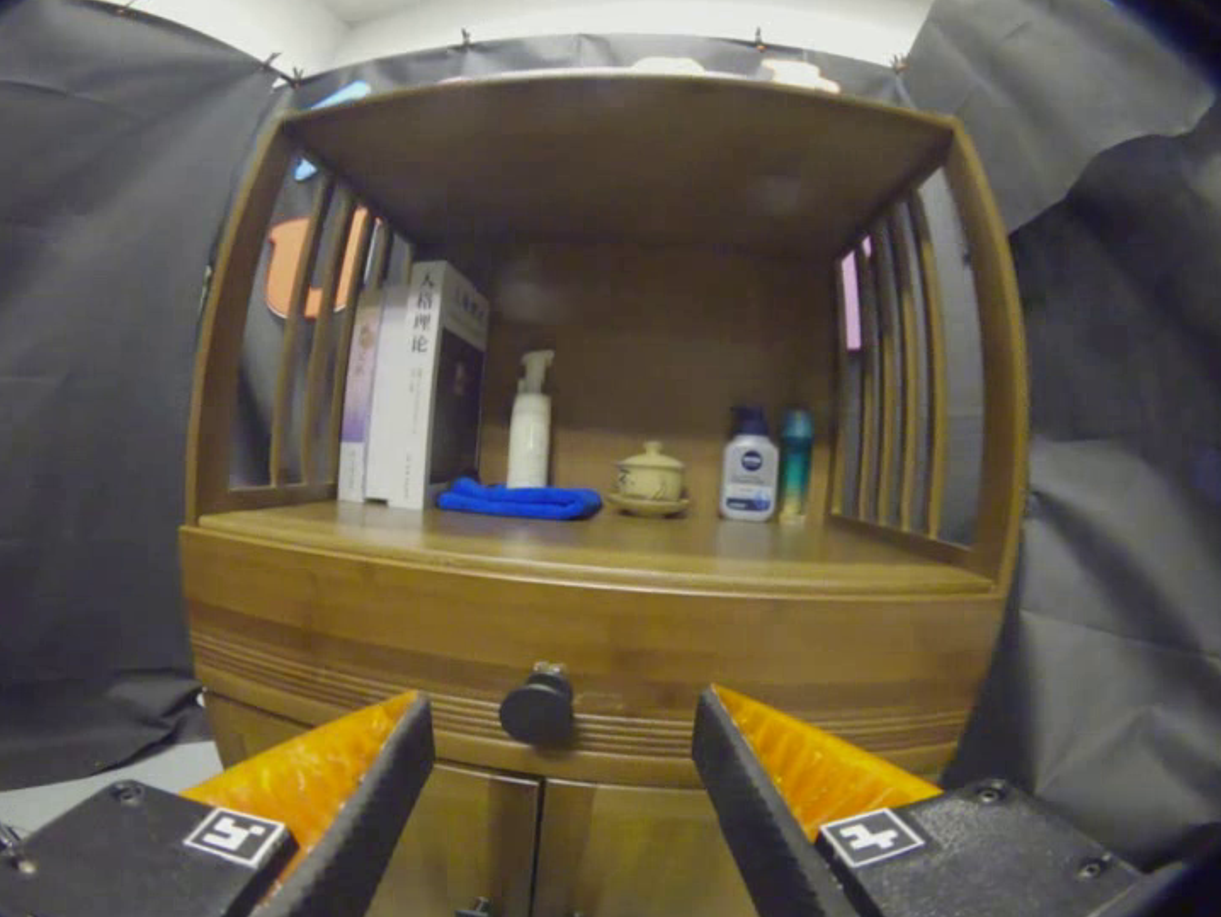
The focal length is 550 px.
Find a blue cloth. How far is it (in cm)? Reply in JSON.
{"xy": [507, 502], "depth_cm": 49.9}
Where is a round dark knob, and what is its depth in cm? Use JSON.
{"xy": [536, 706], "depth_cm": 24.8}
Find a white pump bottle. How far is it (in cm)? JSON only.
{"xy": [529, 409], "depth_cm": 60.0}
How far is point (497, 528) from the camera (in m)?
0.421
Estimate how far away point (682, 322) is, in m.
0.619
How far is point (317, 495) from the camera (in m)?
0.490
